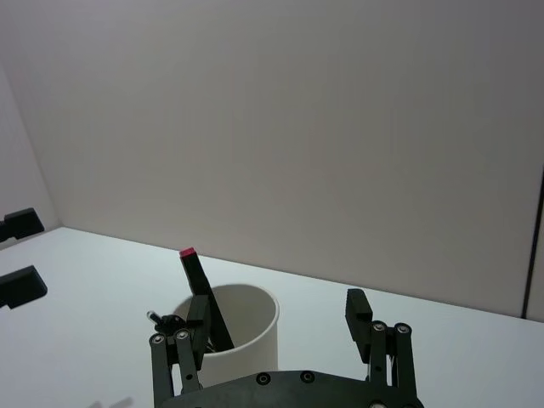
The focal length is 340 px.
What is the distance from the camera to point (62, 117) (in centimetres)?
68.4

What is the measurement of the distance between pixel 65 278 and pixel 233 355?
1.604 ft

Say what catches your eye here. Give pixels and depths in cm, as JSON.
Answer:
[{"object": "pen holder", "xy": [247, 332], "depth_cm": 29.9}]

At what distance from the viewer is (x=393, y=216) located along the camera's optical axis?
1.314 ft

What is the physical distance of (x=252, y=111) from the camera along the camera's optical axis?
0.45m

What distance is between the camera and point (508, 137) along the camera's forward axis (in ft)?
1.03

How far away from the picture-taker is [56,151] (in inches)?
29.45

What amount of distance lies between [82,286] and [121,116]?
29.6cm

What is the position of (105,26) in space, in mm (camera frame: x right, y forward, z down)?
(-261, 528, -283)

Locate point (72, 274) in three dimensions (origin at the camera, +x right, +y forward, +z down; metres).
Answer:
(-0.347, 0.584, 0.123)

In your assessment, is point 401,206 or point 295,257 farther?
point 295,257

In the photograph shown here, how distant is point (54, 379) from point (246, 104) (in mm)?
400

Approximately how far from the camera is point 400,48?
33.4 centimetres

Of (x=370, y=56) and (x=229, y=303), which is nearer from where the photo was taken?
(x=229, y=303)

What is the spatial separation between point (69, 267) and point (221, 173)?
1.136ft

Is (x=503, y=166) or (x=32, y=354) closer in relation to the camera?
(x=503, y=166)

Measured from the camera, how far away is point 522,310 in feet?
1.18

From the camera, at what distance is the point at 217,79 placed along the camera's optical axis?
46.2 centimetres
